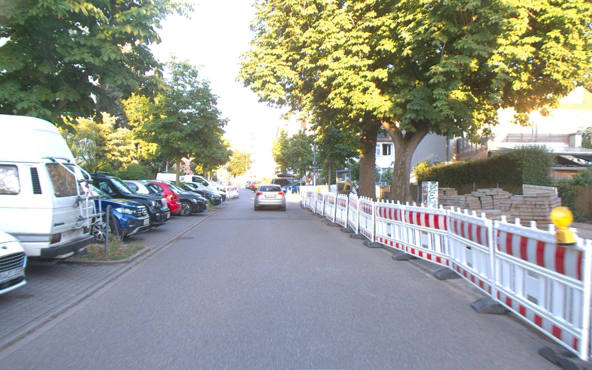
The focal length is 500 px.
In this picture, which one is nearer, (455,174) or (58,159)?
(58,159)

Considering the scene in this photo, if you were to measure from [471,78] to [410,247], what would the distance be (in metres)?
13.0

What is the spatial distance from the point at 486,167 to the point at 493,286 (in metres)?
17.3

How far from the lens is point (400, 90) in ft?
64.0

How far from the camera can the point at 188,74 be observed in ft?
92.0

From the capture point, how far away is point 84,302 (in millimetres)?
6574

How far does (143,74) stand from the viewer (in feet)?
42.3

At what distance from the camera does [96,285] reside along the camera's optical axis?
7.56m

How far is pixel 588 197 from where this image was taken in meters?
15.7

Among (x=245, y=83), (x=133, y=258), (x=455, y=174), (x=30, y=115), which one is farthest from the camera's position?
(x=455, y=174)

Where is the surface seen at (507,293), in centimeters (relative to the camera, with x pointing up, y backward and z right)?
(-127, -620, 261)

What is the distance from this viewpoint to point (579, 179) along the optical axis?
16253 millimetres

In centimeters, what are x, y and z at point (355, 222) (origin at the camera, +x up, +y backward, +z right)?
(-109, -1554, 184)

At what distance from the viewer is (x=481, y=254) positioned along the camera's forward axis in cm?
709

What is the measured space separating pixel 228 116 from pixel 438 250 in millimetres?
22271

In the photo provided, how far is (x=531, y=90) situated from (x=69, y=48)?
613 inches

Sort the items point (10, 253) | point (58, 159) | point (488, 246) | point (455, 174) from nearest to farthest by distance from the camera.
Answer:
point (10, 253)
point (488, 246)
point (58, 159)
point (455, 174)

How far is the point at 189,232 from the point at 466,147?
21.6 meters

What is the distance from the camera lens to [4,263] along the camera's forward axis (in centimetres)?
608

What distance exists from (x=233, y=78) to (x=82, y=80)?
892 cm

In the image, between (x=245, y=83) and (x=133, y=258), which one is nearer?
(x=133, y=258)

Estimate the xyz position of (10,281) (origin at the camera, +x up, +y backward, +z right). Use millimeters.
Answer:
(-1120, -6185, -3480)

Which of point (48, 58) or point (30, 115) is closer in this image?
point (30, 115)
